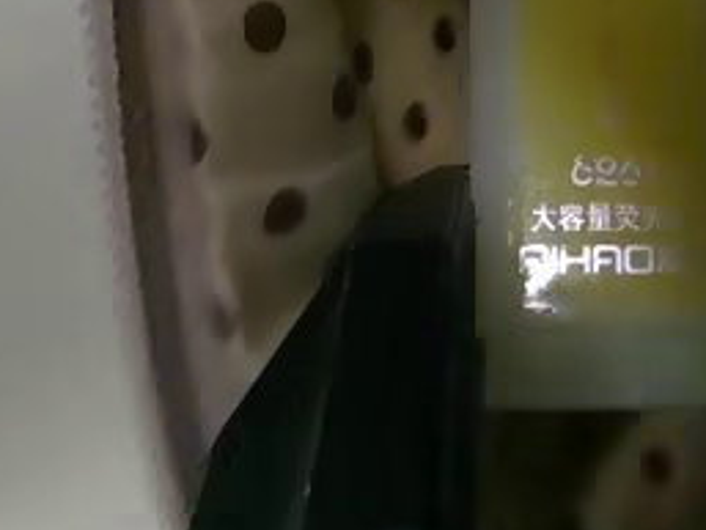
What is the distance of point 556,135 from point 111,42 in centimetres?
3.4

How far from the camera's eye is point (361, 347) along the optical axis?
70 millimetres

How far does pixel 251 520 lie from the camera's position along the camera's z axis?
64 mm

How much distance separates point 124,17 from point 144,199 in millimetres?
14

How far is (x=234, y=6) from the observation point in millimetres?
77

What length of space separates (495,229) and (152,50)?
0.094 ft

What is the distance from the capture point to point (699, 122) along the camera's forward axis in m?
0.080

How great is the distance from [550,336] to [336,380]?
0.069ft

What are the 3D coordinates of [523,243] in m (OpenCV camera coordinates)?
(0.013, -0.002, 0.082)

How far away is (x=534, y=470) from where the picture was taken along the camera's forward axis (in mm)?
89

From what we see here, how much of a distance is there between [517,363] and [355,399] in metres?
0.020

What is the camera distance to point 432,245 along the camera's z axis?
3.05 inches

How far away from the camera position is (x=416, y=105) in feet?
0.302

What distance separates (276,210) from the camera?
0.081m

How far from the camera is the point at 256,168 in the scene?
8.0 cm

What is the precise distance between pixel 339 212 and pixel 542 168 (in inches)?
0.62

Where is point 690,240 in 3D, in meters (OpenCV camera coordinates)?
(0.025, -0.002, 0.080)

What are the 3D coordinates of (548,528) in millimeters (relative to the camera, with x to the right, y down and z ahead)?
(16, 21, 90)
